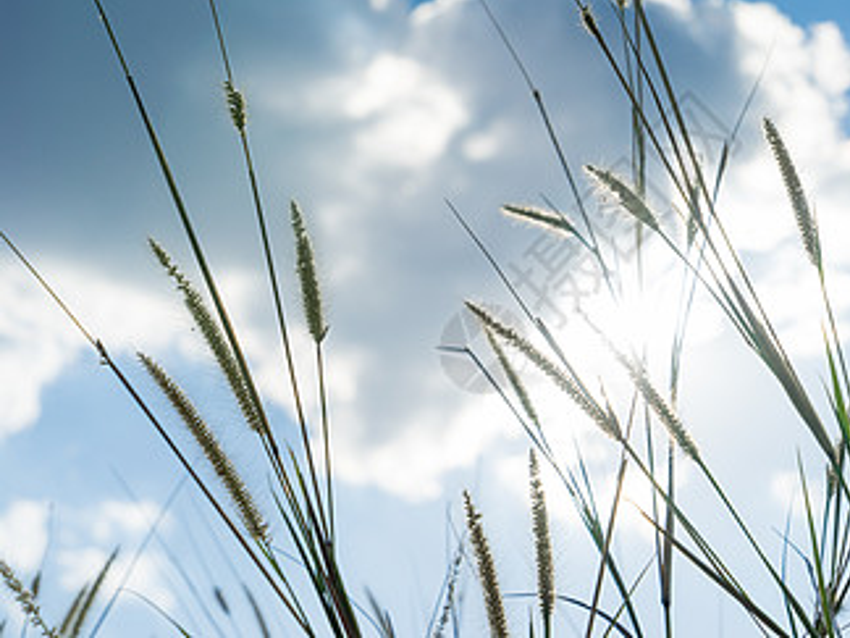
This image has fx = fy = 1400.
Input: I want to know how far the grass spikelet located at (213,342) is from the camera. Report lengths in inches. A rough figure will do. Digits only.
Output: 28
